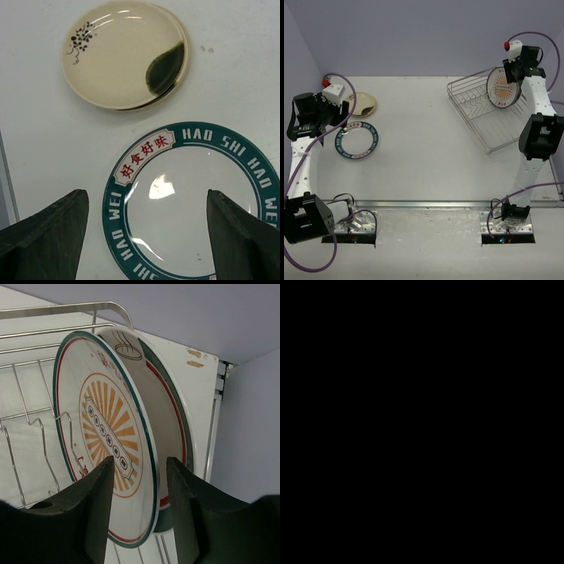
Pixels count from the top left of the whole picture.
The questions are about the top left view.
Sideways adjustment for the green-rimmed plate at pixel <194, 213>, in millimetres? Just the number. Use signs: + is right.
48
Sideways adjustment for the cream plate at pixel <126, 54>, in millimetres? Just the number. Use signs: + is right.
-33
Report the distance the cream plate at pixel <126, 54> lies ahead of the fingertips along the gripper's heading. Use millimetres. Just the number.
271
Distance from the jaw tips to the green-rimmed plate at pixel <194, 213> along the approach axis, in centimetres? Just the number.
10.2
